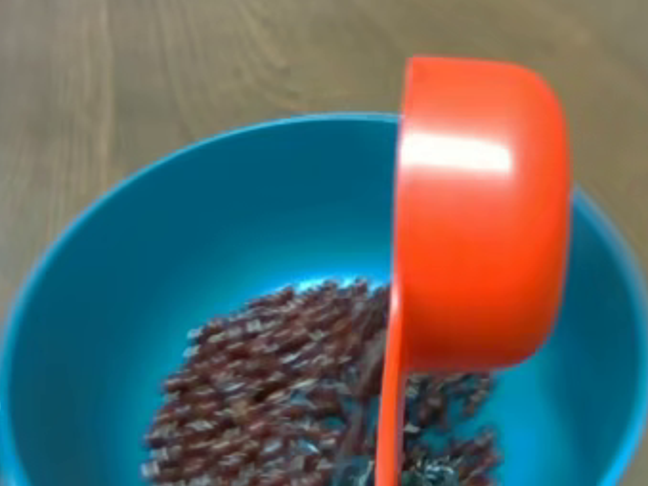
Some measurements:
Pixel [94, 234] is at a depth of 0.20 m.
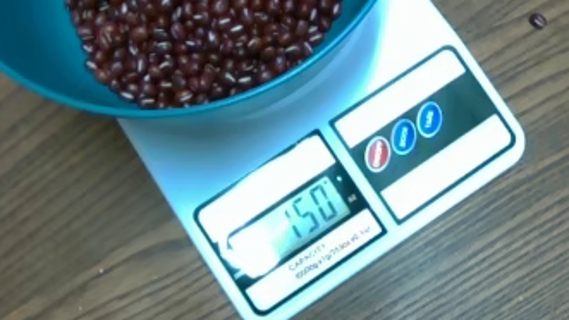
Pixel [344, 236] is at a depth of 0.25 m.
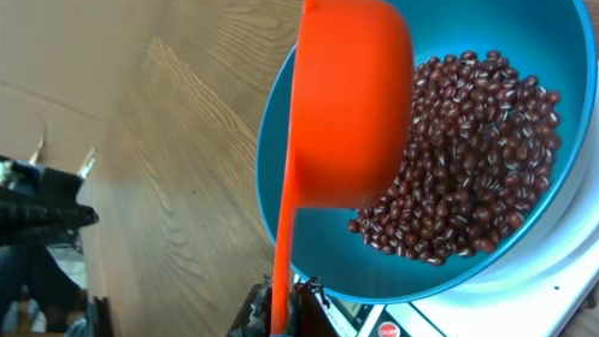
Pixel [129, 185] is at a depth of 0.67 m.
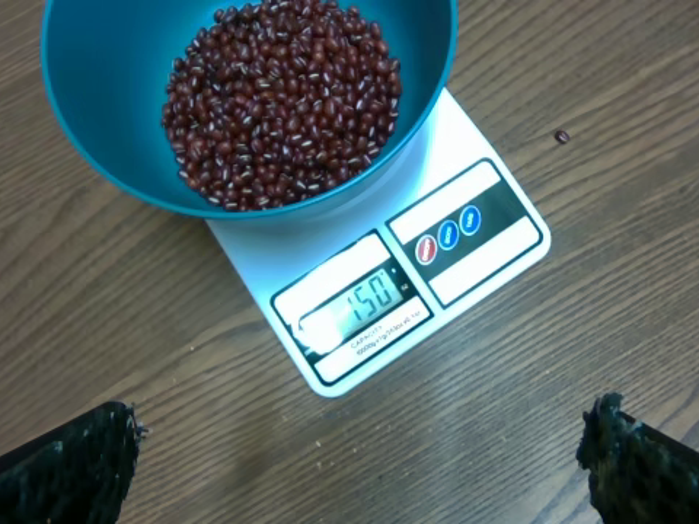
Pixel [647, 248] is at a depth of 0.26 m.
